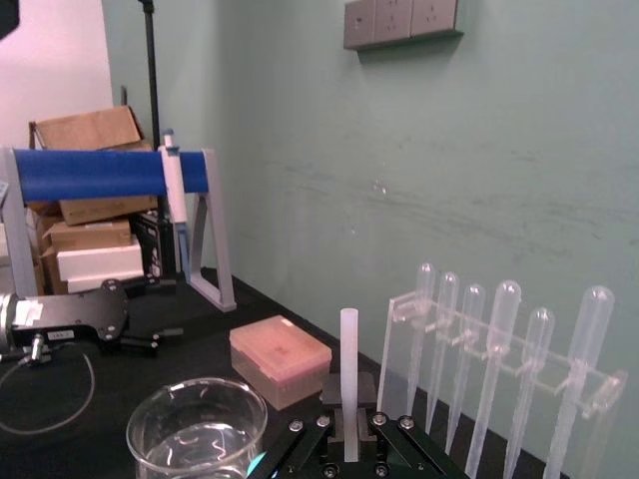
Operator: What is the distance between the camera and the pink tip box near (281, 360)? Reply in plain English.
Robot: 46.7 centimetres.
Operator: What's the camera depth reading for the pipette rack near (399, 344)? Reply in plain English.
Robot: Estimated at 33.3 centimetres.
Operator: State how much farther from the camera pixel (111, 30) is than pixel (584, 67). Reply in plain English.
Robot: By about 164.8 centimetres.
